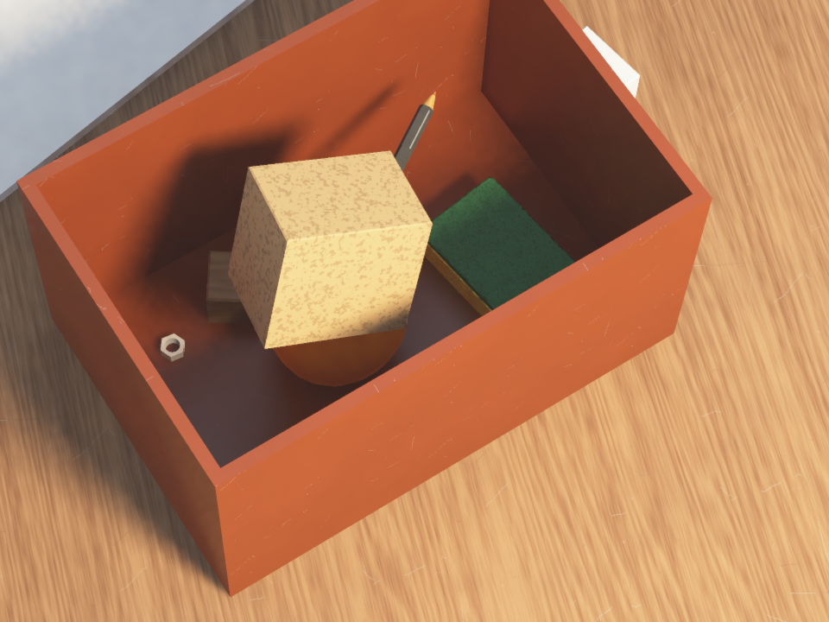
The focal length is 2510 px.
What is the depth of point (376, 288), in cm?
131.5
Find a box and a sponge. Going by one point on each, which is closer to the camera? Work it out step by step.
Box: pixel (328, 248), depth ≈ 127.9 cm
Sponge: pixel (492, 248), depth ≈ 144.4 cm
Comparison: 127.9 < 144.4
Closer: box
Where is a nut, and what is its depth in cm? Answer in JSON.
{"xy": [168, 341], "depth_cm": 144.0}
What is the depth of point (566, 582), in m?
1.392
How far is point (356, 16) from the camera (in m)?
1.349
